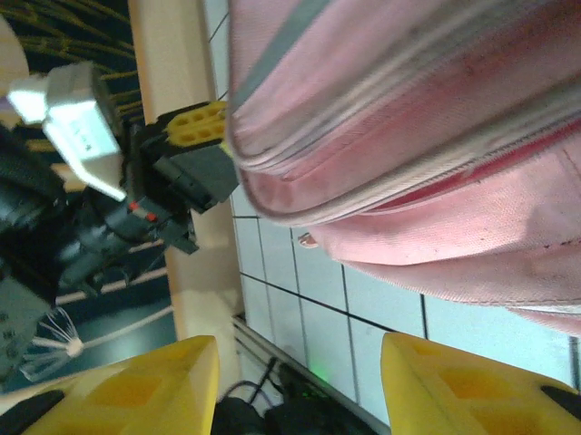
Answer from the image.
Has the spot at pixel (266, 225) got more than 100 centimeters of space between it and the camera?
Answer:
No
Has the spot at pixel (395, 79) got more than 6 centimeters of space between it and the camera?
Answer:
Yes
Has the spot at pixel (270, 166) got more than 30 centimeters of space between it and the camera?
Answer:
No
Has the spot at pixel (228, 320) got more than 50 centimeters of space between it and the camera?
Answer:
Yes
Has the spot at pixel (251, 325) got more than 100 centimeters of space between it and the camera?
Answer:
No
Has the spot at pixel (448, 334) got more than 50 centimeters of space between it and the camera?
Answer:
No
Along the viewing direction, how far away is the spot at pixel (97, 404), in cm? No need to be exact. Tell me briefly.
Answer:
It's 6 centimeters away.
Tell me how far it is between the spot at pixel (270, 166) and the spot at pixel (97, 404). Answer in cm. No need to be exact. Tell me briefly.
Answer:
The distance is about 12 centimeters.
